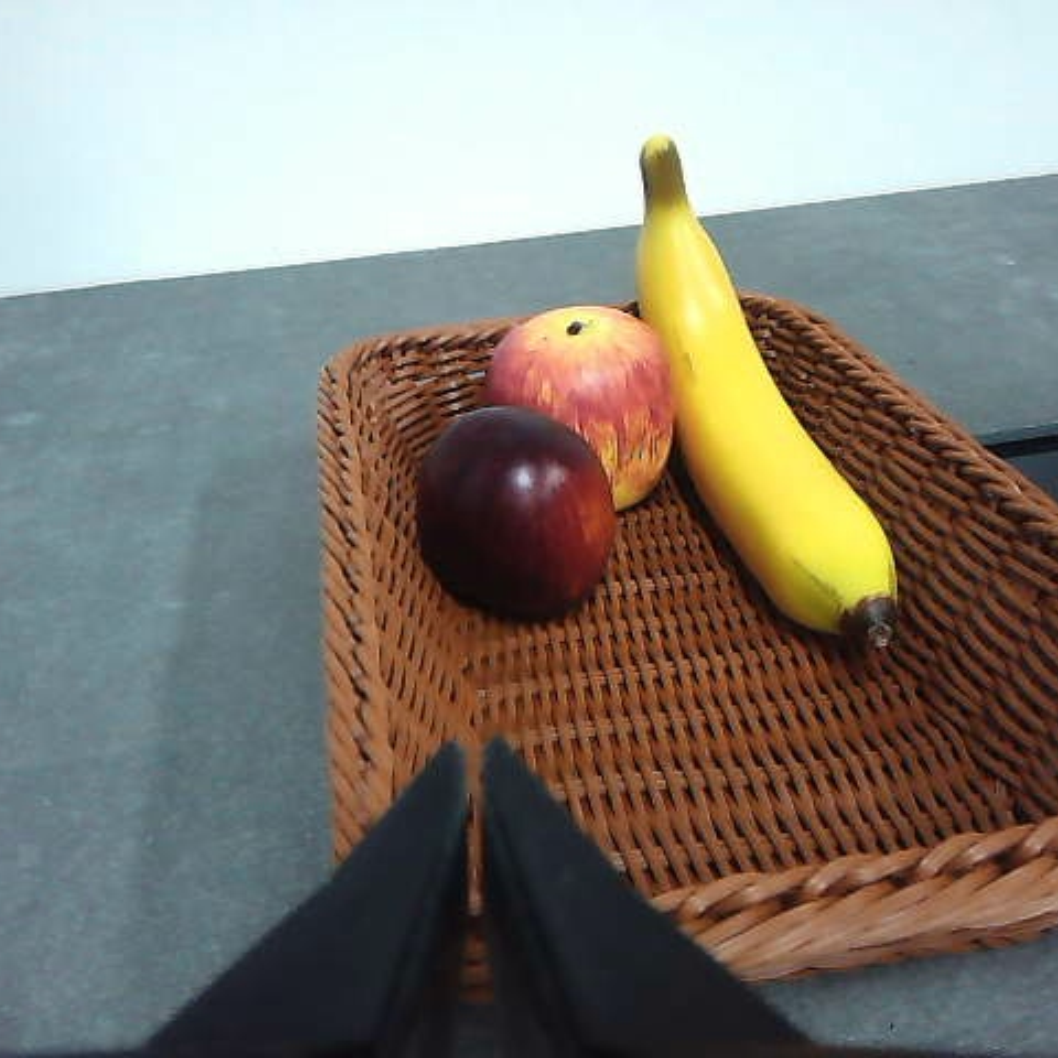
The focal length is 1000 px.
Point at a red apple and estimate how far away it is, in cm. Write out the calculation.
Location: (585, 393)
Edge pixels: (522, 322), (669, 448)
Apparent size = √((669 - 522)² + (448 - 322)²) = 194 px
Real size ≈ 7.0 cm
Depth = focal length · real size / apparent size = 1000 · 7.0 / 194 = 36.1 cm
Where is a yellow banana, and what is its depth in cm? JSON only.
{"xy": [746, 430], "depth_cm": 33.4}
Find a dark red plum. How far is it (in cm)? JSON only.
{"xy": [516, 510], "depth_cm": 29.7}
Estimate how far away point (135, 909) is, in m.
0.253
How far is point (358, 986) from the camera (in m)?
0.073
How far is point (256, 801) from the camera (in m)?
0.281
